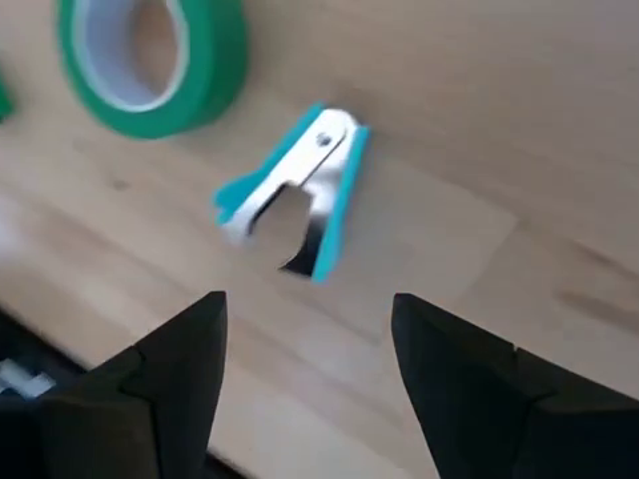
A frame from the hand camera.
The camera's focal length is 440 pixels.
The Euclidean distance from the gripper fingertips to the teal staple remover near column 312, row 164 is 5.1 cm.
